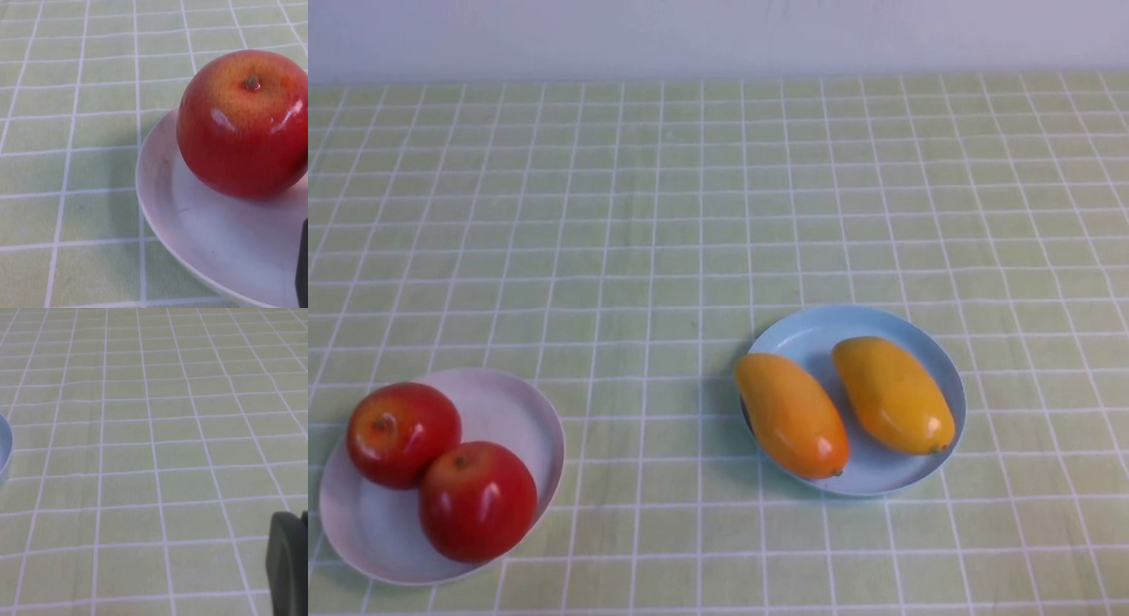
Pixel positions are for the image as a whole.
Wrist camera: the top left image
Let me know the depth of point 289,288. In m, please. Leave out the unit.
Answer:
0.24
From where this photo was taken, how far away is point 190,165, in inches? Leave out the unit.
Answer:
10
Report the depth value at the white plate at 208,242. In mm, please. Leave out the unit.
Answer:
260
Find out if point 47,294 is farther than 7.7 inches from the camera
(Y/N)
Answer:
Y.
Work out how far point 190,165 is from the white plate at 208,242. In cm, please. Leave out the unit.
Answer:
4
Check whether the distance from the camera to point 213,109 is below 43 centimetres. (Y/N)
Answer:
Y.
